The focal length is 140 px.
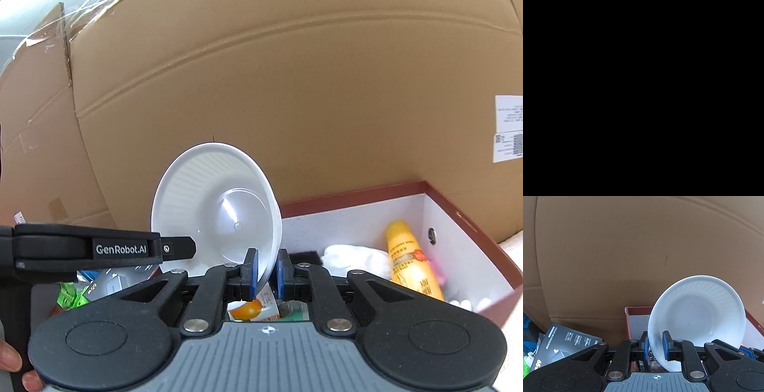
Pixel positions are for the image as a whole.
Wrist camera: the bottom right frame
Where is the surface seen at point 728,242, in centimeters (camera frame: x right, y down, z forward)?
(15.0, -9.6, 20.5)

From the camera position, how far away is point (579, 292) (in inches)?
8.28

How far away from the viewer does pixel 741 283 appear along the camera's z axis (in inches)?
10.25

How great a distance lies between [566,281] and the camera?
19.7 cm

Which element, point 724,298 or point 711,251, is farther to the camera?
point 711,251

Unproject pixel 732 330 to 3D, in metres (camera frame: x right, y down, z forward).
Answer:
(0.105, 0.043, 0.136)

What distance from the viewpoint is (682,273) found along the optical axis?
224 mm

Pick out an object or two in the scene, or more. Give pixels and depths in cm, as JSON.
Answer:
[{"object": "white ribbed bowl", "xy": [699, 312], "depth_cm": 14.9}, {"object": "black product box", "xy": [563, 346], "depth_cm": 17.6}, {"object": "large cardboard wall", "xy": [650, 240], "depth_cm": 18.9}]

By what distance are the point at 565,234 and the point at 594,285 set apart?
0.093 meters

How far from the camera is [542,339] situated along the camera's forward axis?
6.68 inches

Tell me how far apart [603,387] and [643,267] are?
0.587ft

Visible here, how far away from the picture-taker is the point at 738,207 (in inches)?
6.73

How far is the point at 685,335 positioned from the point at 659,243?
0.132 metres

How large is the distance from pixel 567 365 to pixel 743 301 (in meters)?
0.381

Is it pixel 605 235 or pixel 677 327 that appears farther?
pixel 605 235

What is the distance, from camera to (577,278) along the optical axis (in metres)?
0.199

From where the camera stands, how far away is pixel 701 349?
0.295 feet

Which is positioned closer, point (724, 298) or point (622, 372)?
point (622, 372)
